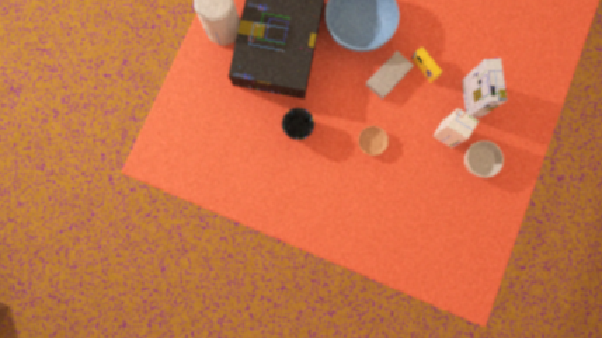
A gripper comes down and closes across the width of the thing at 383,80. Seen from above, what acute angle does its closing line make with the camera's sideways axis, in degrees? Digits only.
43

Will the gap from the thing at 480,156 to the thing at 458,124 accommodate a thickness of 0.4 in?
Yes

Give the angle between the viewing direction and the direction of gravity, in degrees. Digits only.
7

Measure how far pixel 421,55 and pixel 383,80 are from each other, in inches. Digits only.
3.2

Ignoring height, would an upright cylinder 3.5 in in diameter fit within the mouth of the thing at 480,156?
No

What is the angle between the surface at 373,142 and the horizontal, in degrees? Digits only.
1

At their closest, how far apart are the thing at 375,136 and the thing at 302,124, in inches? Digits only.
3.3

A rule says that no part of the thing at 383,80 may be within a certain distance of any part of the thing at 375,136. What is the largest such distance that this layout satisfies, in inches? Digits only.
2.1

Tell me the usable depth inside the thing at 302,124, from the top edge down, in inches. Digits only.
1.5

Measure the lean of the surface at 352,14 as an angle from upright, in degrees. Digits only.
90

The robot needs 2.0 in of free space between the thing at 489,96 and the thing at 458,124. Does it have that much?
No

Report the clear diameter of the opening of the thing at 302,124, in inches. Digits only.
2.0

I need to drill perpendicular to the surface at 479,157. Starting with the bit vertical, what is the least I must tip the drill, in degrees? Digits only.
0

